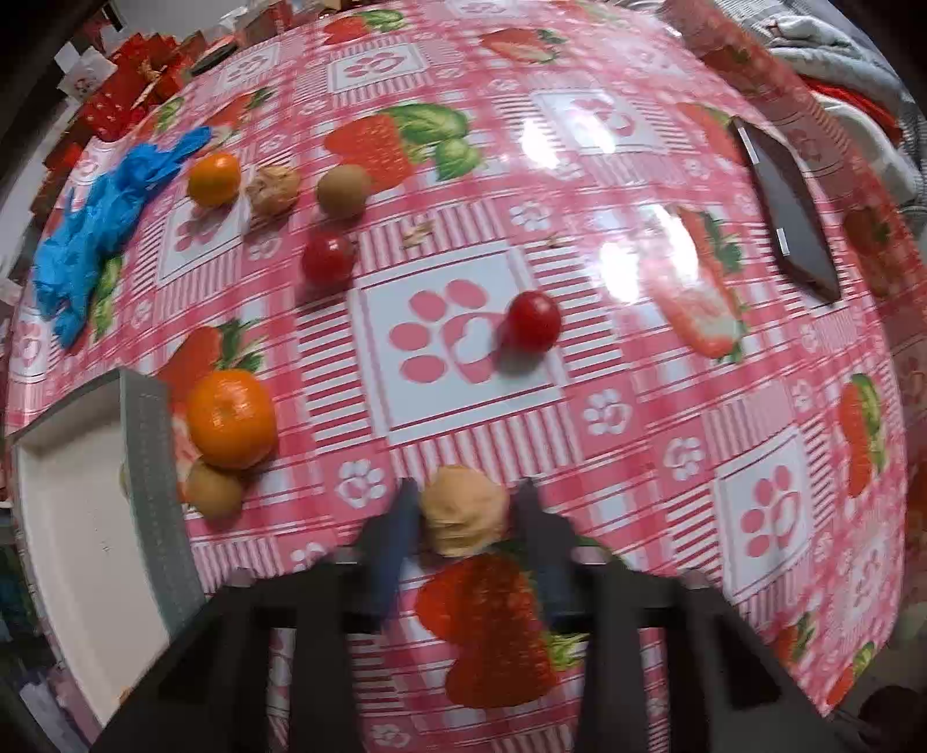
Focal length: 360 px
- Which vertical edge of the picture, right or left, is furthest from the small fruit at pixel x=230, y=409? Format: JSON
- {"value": "right"}
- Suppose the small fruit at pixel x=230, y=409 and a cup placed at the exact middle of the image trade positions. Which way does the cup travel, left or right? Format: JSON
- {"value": "left"}
